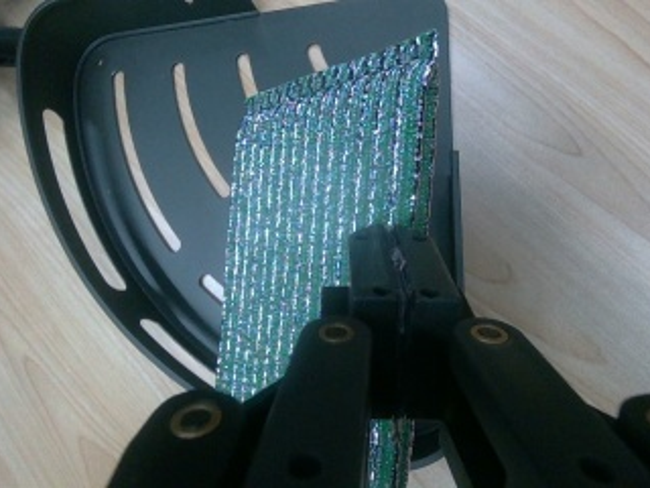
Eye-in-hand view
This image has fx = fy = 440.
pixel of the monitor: no monitor visible
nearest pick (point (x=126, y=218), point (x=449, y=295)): point (x=449, y=295)
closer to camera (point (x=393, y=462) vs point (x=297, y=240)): point (x=393, y=462)
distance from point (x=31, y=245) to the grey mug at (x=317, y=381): not found
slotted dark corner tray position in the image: (x=94, y=161)
